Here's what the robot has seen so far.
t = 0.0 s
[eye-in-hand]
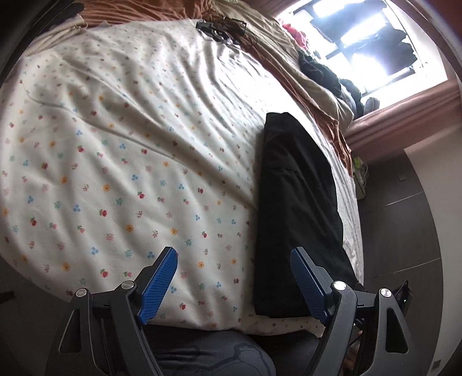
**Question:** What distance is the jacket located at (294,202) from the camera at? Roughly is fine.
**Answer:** Approx. 0.26 m.

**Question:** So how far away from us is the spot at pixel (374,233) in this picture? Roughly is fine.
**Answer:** Approx. 1.26 m.

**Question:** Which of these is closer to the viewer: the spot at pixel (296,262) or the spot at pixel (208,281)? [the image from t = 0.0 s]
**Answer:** The spot at pixel (296,262).

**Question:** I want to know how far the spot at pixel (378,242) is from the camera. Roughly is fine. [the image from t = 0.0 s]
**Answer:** Approx. 1.19 m.

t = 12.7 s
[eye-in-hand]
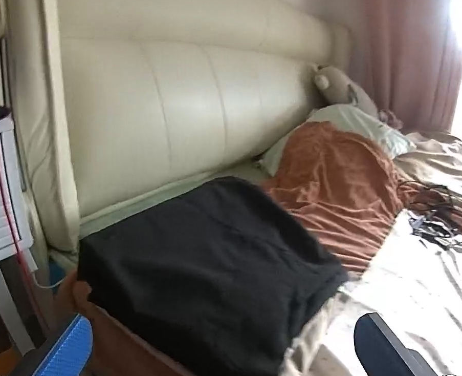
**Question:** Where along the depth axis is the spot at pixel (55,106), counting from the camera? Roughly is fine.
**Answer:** Approx. 0.44 m.

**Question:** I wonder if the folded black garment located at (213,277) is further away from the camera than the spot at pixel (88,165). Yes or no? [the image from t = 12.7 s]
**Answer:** No.

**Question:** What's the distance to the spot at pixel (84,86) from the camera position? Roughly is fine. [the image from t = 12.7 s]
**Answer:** Approx. 0.55 m.

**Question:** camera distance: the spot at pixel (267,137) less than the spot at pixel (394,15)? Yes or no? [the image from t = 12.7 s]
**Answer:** Yes.

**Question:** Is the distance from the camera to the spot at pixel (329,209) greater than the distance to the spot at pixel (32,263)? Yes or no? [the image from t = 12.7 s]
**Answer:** Yes.

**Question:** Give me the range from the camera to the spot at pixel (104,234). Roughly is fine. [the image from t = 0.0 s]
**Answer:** Approx. 0.13 m.

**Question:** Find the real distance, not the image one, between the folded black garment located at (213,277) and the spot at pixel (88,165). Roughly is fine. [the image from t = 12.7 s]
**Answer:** Approx. 0.37 m.

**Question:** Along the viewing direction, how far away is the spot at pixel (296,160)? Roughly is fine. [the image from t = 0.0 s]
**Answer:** Approx. 0.31 m.

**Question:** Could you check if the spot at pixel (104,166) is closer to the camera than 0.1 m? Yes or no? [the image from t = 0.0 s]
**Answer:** No.

